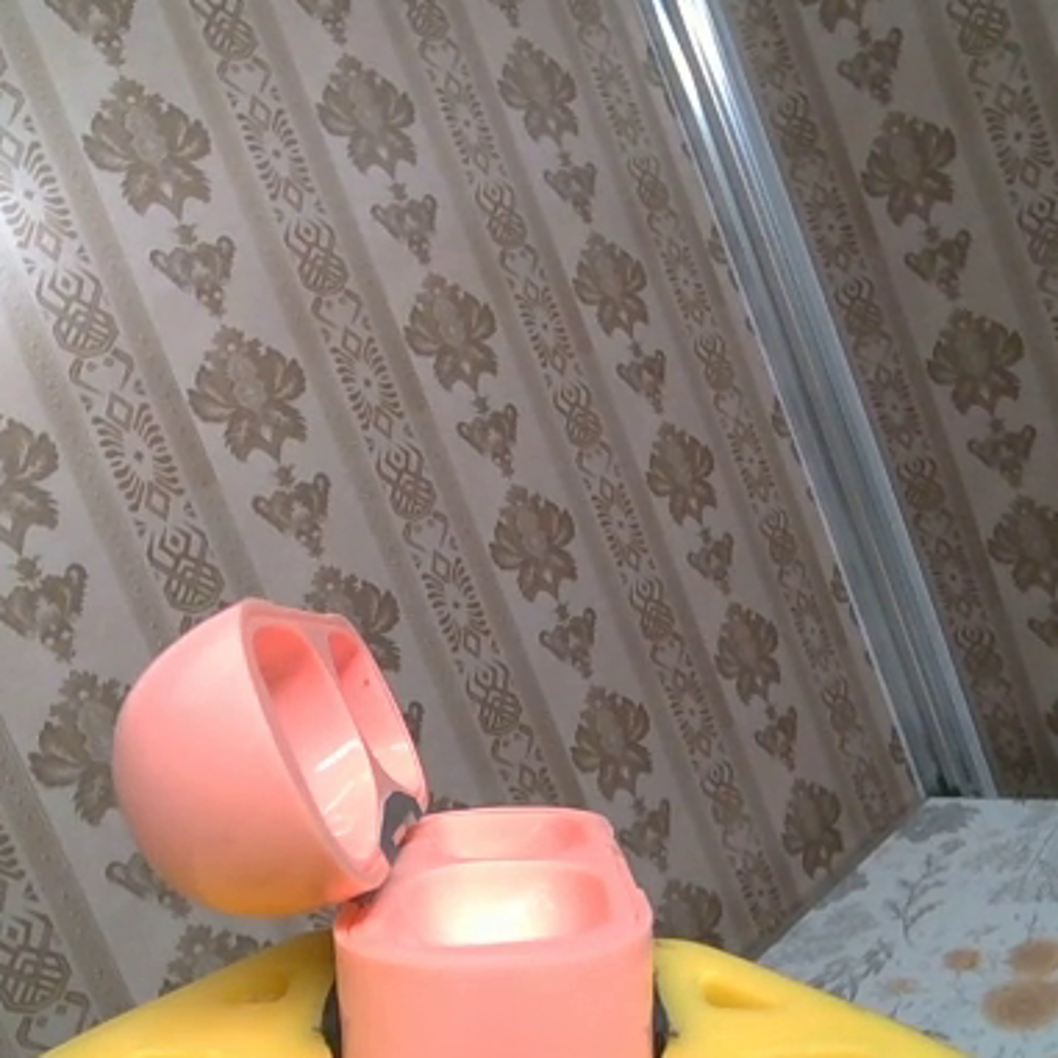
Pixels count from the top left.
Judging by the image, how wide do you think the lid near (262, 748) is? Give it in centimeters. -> My estimate is 2.1 centimeters.
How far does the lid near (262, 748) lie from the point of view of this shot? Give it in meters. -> 0.069 meters.
